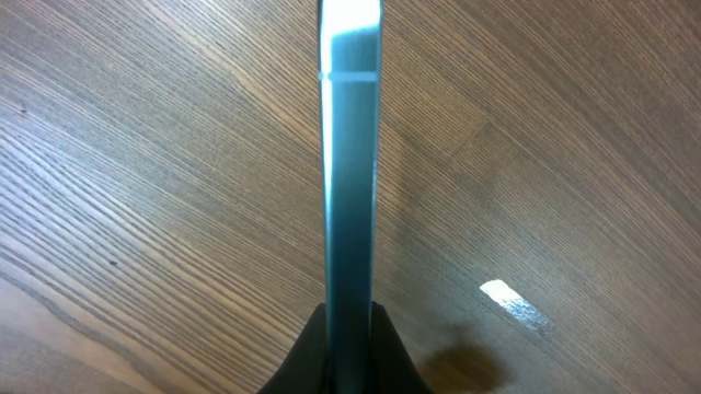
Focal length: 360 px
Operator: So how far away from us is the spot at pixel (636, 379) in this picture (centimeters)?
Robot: I'd say 35.4 cm.
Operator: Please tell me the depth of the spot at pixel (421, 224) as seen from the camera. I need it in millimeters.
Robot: Close to 289 mm.
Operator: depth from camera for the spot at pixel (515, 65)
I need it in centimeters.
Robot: Depth: 25.9 cm.
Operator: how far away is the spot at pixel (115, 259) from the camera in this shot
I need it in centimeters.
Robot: Looks like 27.9 cm.
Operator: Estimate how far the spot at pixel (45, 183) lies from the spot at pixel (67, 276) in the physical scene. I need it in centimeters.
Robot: Just about 7.6 cm.
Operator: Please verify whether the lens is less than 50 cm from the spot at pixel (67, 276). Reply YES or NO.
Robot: YES
